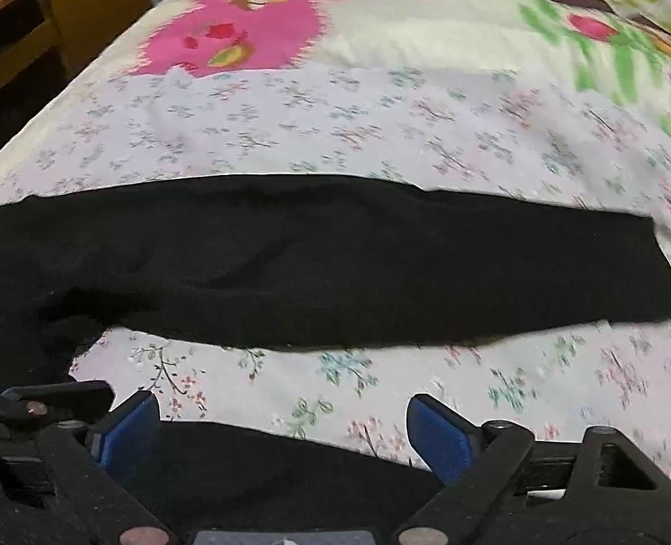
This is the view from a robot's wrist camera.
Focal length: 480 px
Based on this photo, what's the distance between the spot at (4, 24) and the spot at (97, 102)? Answer in cm.

about 59.1 cm

Based on this photo, what's the distance between the spot at (491, 215) and the spot at (263, 340)? Answer in cm.

about 23.6 cm

Based on this photo, what's the distance between the spot at (319, 427) and the spot at (430, 94)? Answer in cm.

about 42.8 cm

Which one is farther, camera-wise: the spot at (315, 302) or the spot at (97, 102)?

the spot at (97, 102)

Work out which of the spot at (263, 340) and the spot at (491, 215) is closer to the camera.

the spot at (263, 340)

Which of the spot at (319, 427) and the spot at (4, 24) is at the front, depth-wise?

the spot at (319, 427)

